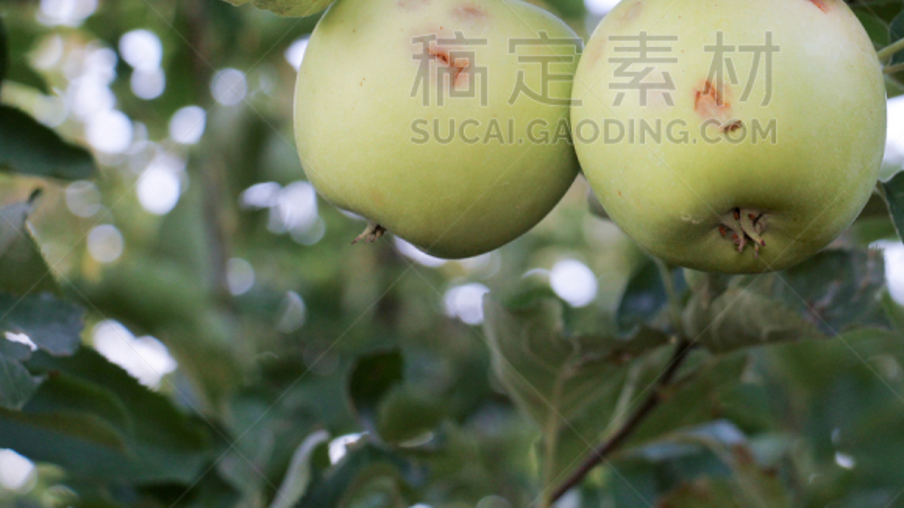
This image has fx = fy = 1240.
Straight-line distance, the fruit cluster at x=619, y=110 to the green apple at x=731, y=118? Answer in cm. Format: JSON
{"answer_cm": 2.6}
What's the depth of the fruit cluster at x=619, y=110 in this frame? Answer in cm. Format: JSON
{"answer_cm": 26.9}
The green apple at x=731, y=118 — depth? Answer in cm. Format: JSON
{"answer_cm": 25.8}
